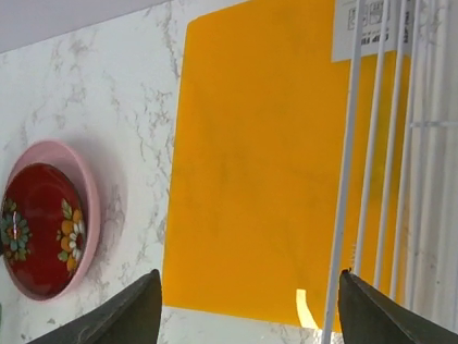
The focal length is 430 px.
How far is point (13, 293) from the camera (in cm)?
57.6
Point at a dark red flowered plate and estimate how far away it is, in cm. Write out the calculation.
Position in the image: (42, 219)
Edge pixels: (42, 163), (42, 299)
Apparent size = 299 − 163 = 136 px
Real size ≈ 16.4 cm
Distance from the camera = focal length × real size ÷ apparent size = 430 × 16.4 ÷ 136 = 51.9 cm
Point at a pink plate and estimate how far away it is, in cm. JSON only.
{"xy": [57, 154], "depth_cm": 53.8}
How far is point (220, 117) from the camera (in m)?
0.43
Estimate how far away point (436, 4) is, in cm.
33.7
